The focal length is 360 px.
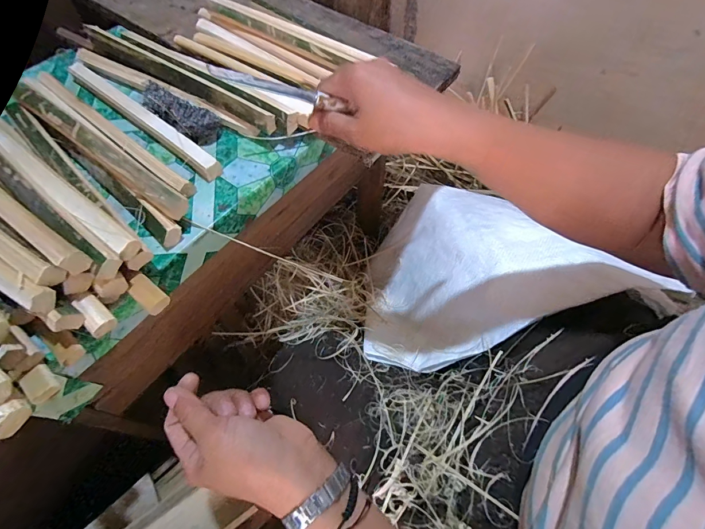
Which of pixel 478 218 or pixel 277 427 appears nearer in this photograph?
pixel 277 427

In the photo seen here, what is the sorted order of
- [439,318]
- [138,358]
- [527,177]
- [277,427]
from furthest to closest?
[439,318], [138,358], [527,177], [277,427]

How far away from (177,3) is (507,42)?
1.789ft

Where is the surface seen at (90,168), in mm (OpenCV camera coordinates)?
(-285, -105, 395)

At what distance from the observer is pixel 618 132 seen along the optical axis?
70.5 cm

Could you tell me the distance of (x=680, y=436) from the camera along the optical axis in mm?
198

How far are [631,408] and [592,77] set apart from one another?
0.64 m

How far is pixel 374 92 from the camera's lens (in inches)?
10.83

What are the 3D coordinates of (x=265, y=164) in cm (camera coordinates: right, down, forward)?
(-9.8, -11.3, 40.9)

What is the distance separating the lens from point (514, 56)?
0.64 metres

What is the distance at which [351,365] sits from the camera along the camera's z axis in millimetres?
480

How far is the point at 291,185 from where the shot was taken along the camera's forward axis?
1.441ft

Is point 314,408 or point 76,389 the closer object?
point 76,389

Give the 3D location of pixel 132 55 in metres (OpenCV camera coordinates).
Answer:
(-0.278, -0.264, 0.456)

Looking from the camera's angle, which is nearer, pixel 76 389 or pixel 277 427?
pixel 277 427

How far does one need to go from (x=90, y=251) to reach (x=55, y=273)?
0.090 ft

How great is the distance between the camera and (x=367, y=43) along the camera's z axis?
19.62 inches

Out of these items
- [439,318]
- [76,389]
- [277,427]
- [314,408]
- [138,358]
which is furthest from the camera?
[439,318]

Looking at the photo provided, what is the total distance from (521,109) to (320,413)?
666 millimetres

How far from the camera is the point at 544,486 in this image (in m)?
0.26

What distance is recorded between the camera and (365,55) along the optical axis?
1.424ft

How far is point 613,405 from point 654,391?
30mm
